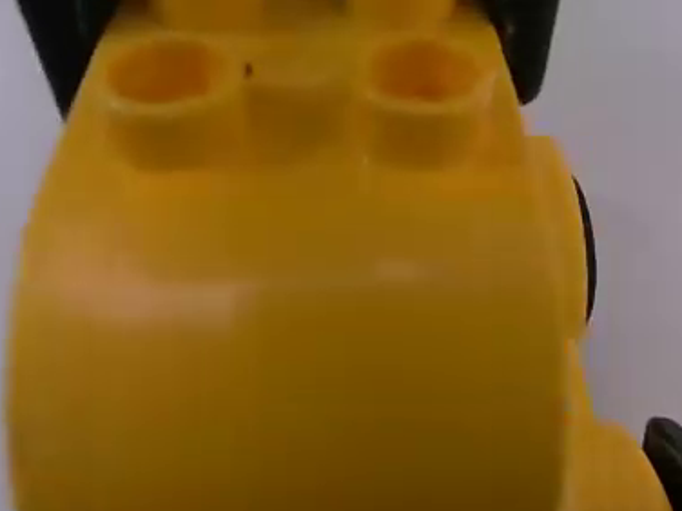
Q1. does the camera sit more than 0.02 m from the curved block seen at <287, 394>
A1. yes

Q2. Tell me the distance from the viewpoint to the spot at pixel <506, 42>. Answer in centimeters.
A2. About 6 cm from the camera.

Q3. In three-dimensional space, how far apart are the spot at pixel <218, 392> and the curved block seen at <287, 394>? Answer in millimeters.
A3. 4 mm

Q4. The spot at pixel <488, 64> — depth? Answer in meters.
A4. 0.05 m.

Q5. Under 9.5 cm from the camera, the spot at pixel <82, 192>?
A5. yes

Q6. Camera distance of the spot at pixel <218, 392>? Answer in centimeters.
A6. Around 4 cm.

